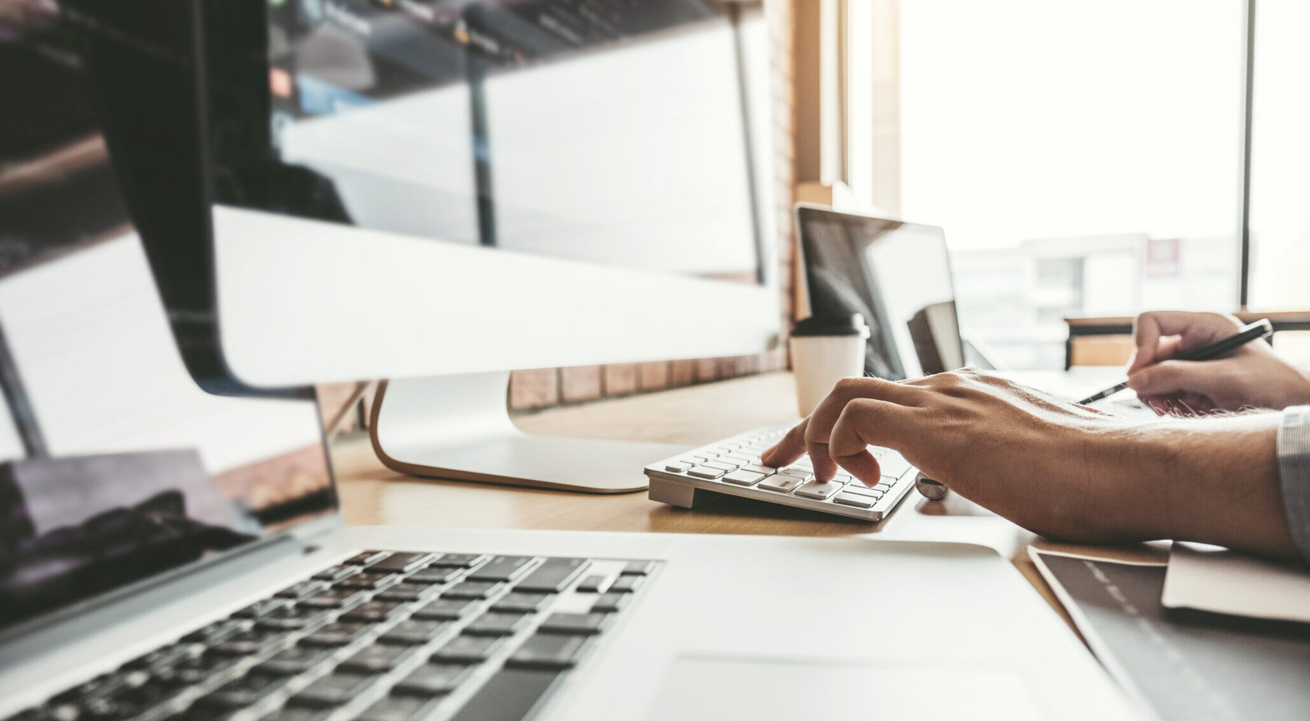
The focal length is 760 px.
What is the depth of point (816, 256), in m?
0.625
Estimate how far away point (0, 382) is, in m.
0.211
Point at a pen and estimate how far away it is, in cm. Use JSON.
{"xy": [1204, 353], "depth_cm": 59.3}
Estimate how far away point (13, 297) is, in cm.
21.4
